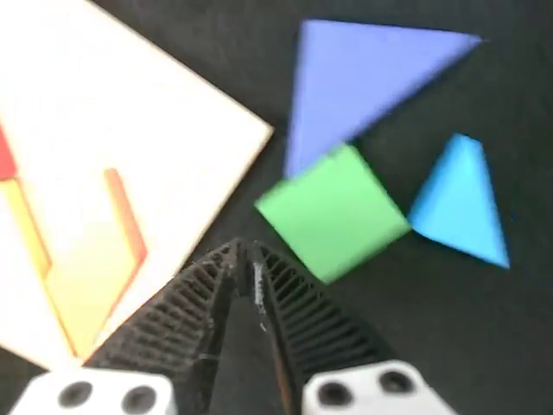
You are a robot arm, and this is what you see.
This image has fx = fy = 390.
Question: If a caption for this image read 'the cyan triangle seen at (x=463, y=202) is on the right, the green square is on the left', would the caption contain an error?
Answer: No.

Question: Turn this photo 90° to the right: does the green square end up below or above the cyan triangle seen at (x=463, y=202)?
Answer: Above.

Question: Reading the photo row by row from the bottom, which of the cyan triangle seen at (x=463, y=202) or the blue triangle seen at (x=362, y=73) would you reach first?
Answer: The cyan triangle.

